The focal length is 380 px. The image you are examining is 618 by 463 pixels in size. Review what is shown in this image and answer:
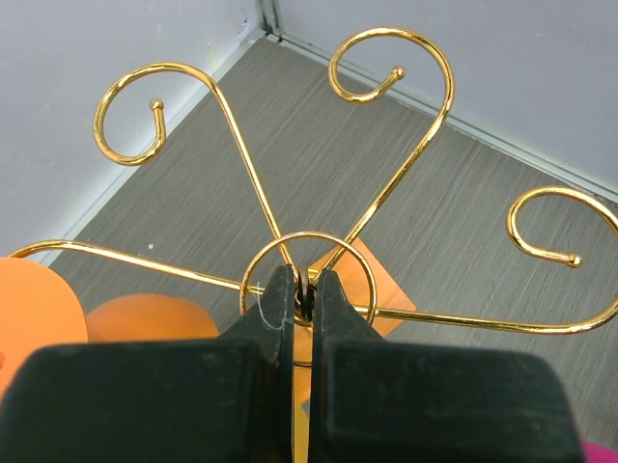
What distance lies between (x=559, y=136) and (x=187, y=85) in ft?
1.861

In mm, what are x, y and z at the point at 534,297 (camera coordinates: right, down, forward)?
(277, 79, 460)

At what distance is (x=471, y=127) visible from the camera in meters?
0.578

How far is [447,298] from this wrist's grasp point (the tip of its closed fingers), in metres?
0.369

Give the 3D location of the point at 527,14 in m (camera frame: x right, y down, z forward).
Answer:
(0.249, -0.249, 0.426)

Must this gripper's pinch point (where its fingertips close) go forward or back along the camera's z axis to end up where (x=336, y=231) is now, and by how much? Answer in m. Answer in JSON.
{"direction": "forward", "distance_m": 0.362}

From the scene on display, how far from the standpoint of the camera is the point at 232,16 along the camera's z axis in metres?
0.618

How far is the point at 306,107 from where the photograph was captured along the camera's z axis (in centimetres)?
58.8

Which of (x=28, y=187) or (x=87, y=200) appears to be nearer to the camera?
(x=28, y=187)

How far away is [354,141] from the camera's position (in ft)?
1.837

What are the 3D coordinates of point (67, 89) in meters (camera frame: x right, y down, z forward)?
(-0.294, -0.175, 0.453)

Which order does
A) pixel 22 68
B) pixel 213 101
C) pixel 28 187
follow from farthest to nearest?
1. pixel 213 101
2. pixel 28 187
3. pixel 22 68

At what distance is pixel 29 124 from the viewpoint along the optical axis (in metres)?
0.438

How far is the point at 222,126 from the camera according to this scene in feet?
1.932

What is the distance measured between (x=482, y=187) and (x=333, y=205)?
206 millimetres

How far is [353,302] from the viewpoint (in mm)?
470

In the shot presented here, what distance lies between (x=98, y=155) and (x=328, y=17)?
0.415m

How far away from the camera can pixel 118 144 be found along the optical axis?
557mm

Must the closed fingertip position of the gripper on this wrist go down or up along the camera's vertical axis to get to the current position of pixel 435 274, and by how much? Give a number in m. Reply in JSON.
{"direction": "down", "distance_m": 0.036}

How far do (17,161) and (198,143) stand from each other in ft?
0.753

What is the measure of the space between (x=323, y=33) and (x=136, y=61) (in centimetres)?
30.9

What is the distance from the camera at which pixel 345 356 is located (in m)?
0.036

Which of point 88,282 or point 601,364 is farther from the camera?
point 88,282

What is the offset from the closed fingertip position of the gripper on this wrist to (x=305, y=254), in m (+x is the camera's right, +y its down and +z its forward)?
(-0.003, 0.011, 0.355)

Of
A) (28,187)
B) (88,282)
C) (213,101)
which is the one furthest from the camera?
(213,101)

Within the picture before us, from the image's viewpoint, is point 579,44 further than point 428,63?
No

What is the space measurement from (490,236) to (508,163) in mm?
117
